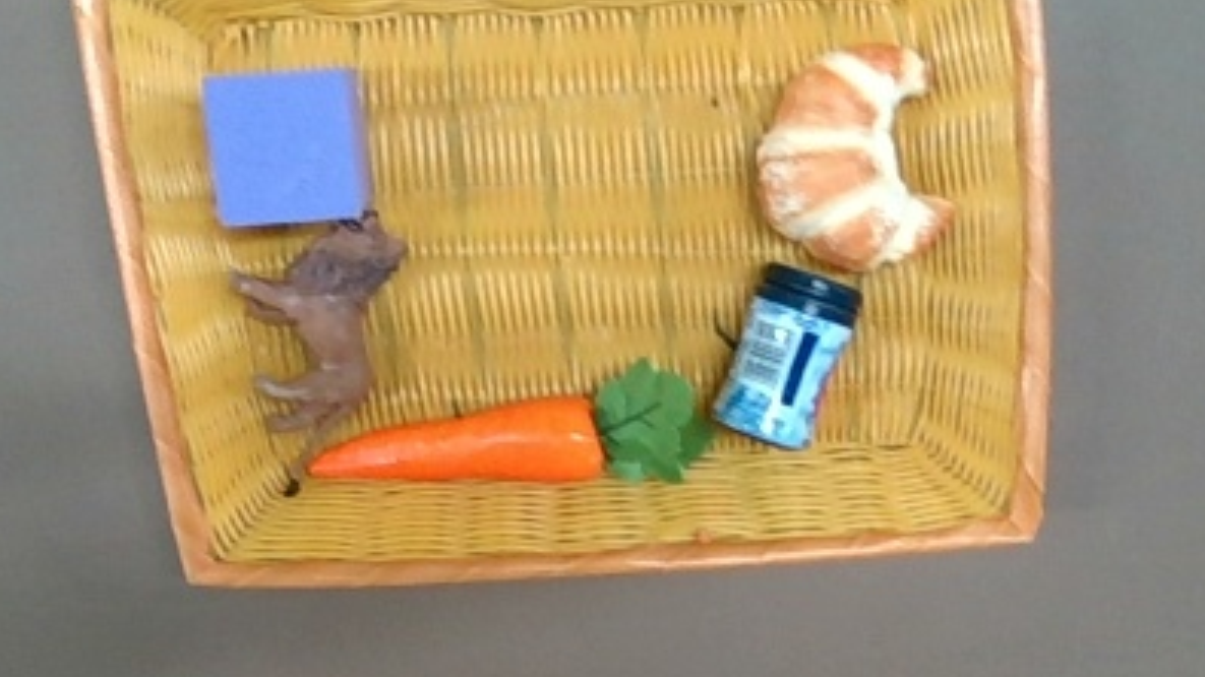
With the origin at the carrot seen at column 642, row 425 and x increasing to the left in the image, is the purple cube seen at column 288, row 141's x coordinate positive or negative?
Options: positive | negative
positive
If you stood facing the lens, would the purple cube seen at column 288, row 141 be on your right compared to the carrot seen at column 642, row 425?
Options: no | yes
yes
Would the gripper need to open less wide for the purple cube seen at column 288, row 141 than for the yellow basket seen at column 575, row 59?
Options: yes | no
yes
